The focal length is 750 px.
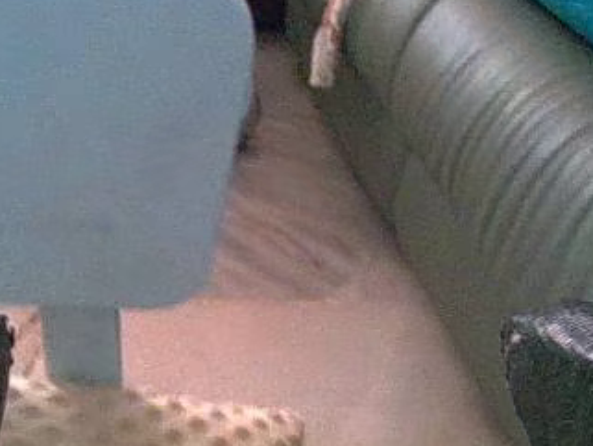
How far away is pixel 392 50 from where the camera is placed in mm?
1029

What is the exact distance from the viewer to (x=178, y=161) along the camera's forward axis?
1.310 ft

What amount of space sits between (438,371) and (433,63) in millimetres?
406

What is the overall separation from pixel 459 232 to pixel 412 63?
22.8 cm

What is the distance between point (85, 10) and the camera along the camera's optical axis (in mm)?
361

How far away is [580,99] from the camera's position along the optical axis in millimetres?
751

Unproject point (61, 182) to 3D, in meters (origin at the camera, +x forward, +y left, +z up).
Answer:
(0.399, 0.126, 0.023)

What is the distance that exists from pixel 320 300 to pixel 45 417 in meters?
0.75

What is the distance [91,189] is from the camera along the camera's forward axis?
40.2 centimetres

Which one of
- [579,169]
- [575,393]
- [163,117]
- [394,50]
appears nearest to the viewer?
[575,393]

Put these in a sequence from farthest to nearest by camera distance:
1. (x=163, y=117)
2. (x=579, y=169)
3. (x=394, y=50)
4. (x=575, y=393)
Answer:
1. (x=394, y=50)
2. (x=579, y=169)
3. (x=163, y=117)
4. (x=575, y=393)

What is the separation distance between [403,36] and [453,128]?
0.616ft

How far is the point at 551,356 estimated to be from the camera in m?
0.09

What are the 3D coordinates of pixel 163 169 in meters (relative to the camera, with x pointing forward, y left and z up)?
(0.400, 0.071, 0.029)

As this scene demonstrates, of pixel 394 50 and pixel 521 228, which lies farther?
pixel 394 50

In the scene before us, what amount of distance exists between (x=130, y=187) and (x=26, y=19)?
9.9 cm

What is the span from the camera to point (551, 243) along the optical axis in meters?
0.72

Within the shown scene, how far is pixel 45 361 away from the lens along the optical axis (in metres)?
0.46

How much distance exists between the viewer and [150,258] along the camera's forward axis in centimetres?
42.5

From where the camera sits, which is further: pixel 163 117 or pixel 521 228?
pixel 521 228

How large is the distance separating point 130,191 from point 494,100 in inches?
20.77

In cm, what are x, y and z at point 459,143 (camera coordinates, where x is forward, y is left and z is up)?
(87.1, -17.7, 8.8)
